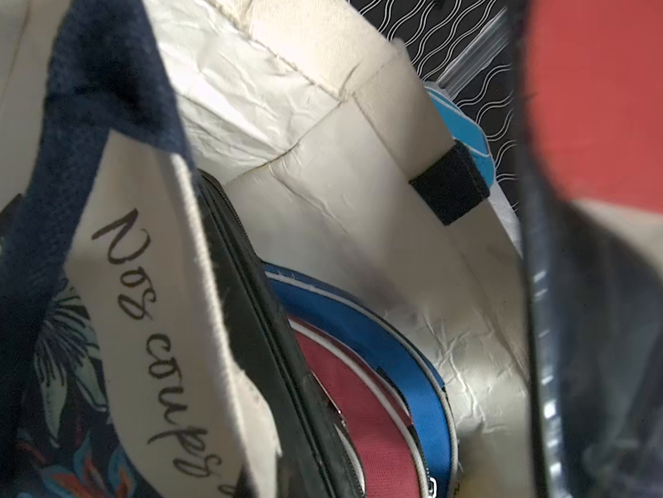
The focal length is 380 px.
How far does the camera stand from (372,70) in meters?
0.20

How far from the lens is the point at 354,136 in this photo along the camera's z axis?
0.20 meters

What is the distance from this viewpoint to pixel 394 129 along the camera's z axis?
0.656ft

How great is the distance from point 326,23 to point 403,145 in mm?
64

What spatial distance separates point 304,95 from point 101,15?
0.13 m

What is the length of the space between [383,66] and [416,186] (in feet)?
0.19

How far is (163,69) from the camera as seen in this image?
0.223 feet

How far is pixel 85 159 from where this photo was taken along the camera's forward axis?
0.07 metres

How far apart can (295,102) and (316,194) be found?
5.4 centimetres

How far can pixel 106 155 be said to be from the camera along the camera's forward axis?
7.2cm

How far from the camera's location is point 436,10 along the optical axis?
655 millimetres

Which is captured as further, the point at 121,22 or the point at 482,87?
the point at 482,87

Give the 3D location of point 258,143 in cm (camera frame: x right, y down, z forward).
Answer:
(-3.9, -5.2, 20.1)

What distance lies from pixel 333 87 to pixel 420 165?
0.186ft

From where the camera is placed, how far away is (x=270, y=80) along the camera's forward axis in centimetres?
17.3

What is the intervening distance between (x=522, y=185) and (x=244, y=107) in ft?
0.44

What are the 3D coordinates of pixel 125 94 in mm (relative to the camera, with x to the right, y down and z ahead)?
(-39, -27, 69)

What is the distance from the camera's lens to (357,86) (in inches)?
7.73

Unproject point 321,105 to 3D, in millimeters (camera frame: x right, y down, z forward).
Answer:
(-7, -66, 195)

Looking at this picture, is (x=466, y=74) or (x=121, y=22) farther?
(x=466, y=74)
